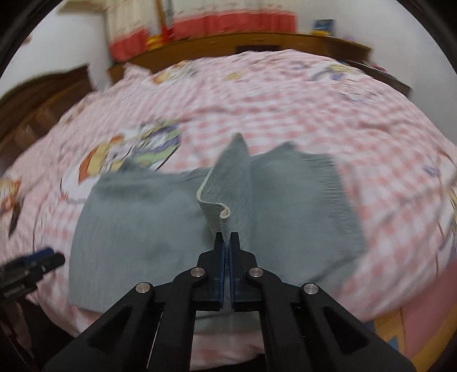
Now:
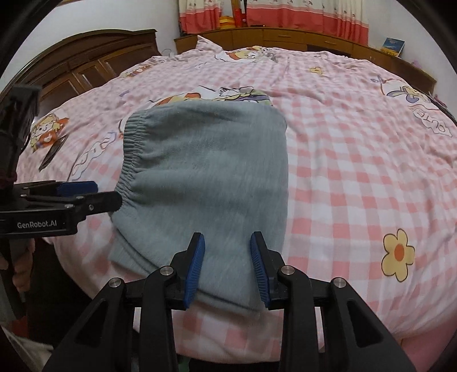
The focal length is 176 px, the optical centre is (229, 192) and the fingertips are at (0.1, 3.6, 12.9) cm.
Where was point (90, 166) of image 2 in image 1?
[46, 230]
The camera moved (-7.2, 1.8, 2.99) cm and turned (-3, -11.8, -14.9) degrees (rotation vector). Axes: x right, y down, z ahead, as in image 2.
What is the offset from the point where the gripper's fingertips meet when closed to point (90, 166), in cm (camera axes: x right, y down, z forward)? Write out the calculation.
Match in image 1: (46, 230)
Lens distortion: too large to triangulate
Estimated depth: about 21.7 cm
Right of the camera: about -22.4 cm
Down from the camera: about -4.2 cm
Offset = (right, down, depth) - fingertips = (-22.4, -4.2, 21.7) - (0.1, 3.6, 12.9) = (-22.5, -7.8, 8.8) cm
Between the fingers? no
